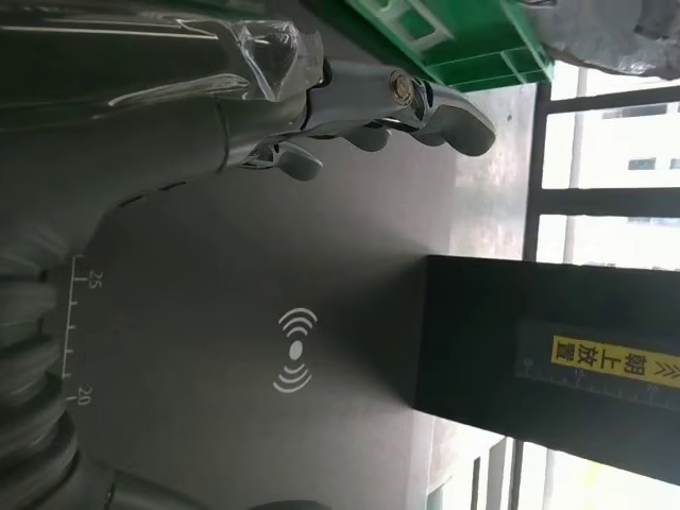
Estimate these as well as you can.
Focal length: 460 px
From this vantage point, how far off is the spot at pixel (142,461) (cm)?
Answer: 19.2
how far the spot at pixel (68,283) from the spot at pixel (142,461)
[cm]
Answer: 8.1
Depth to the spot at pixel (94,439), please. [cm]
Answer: 17.4
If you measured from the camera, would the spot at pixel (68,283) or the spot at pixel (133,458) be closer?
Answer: spot at pixel (68,283)
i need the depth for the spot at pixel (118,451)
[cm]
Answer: 18.3
